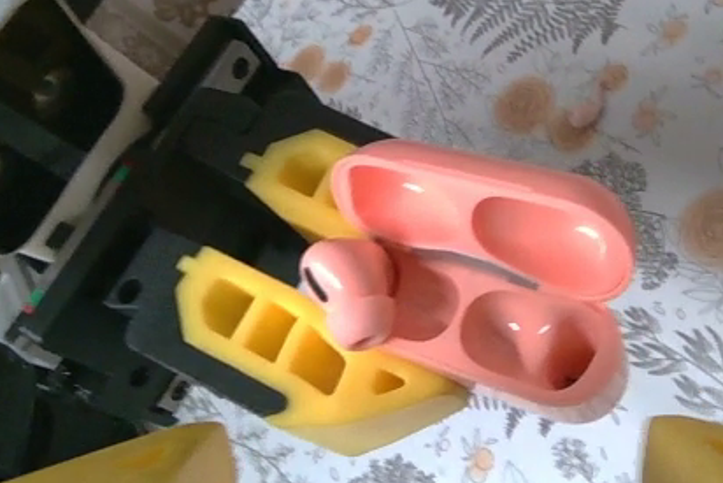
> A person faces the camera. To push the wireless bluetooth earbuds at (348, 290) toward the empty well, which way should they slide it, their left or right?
Left.
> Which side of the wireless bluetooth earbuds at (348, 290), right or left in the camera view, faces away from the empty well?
Left.
